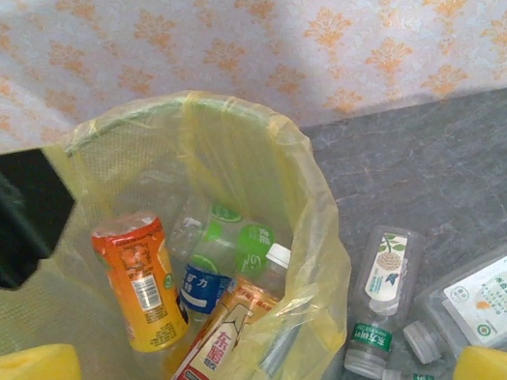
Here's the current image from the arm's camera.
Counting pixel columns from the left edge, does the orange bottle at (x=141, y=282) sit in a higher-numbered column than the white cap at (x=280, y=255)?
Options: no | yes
no
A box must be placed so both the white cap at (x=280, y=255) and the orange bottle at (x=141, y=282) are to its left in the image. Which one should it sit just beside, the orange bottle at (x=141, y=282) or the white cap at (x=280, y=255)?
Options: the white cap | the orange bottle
the white cap
